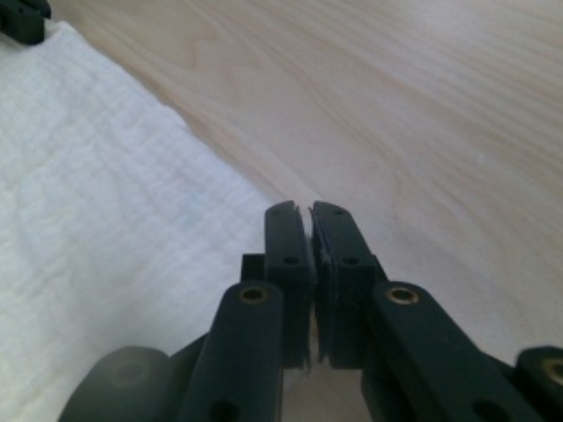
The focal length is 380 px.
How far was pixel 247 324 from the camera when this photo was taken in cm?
6.1

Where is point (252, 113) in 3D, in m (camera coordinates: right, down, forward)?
(-0.013, -0.043, 0.168)

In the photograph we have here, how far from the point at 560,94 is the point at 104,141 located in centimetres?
18.5

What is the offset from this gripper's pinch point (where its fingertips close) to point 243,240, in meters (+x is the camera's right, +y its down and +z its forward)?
(-0.017, 0.003, 0.006)

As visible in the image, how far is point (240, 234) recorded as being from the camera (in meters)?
0.120

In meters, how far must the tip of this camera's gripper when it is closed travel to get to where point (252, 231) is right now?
0.016

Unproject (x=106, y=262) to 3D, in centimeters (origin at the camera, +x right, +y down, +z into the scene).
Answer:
(-5.9, 1.8, 12.8)

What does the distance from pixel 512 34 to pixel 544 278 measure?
0.108 m

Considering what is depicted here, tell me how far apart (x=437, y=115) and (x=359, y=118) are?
0.095ft

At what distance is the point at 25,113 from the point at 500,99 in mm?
224

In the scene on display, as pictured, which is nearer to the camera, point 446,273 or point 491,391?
point 491,391

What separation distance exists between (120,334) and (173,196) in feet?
0.181

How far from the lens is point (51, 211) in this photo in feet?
0.515

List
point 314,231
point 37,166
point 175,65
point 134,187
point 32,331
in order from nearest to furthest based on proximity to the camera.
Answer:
point 314,231 < point 32,331 < point 134,187 < point 37,166 < point 175,65

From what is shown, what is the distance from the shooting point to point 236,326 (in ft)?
0.200

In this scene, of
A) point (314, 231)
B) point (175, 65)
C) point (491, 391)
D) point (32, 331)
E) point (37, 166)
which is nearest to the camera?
point (491, 391)

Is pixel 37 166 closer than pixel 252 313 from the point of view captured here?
No

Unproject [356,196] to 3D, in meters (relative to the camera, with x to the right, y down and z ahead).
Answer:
(0.026, -0.005, 0.136)

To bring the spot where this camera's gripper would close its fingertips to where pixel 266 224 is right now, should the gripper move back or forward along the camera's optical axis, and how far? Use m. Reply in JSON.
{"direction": "back", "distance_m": 0.022}

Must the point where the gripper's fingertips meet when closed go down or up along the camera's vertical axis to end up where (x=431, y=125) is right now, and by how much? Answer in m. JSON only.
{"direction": "up", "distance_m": 0.039}

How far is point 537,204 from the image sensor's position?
0.122m

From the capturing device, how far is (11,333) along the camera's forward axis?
11.8cm

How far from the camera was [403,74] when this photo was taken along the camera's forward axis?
6.35 inches

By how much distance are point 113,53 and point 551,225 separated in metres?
0.226

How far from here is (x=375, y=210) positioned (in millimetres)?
132

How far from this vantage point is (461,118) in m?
0.144
